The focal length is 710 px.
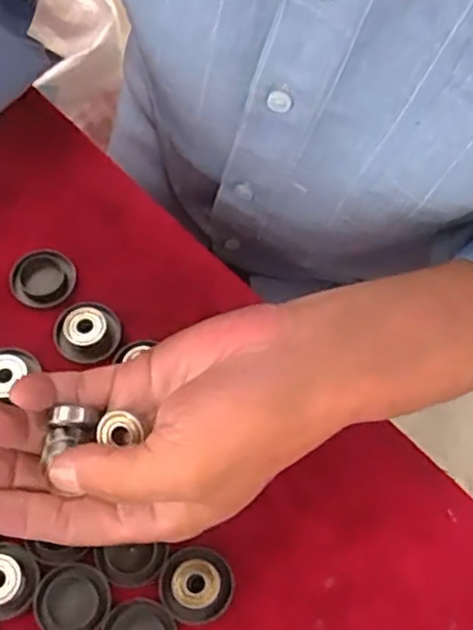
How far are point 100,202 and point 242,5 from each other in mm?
151

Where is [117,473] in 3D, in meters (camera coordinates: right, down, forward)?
(-0.044, 0.059, 0.258)

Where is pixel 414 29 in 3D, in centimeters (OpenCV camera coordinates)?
(6.5, -10.4, 26.8)

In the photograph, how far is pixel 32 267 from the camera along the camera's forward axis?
1.251 ft

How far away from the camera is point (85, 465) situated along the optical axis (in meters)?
0.263

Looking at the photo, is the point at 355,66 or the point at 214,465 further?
the point at 355,66

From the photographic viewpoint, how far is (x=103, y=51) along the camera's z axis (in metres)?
0.706

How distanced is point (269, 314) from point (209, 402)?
1.97 inches

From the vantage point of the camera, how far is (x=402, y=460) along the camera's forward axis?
34.9 centimetres

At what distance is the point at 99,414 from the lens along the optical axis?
0.297 metres

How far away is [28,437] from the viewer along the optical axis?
295mm

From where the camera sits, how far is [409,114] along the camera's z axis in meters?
0.299

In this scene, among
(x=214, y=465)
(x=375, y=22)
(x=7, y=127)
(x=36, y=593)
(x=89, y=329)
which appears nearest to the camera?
(x=214, y=465)

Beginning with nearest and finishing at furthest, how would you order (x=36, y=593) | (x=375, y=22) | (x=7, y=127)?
(x=375, y=22)
(x=36, y=593)
(x=7, y=127)

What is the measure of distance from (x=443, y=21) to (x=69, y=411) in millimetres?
204

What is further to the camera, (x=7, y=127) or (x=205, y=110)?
(x=7, y=127)

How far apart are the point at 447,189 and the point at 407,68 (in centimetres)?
5.3

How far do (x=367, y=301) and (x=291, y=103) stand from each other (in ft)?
0.334

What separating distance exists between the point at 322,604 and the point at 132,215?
232mm

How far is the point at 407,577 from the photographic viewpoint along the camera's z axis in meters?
0.330

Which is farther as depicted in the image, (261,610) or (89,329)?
(89,329)

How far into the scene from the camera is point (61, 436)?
296 millimetres

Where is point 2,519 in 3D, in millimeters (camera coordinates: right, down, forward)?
(-98, 86, 290)
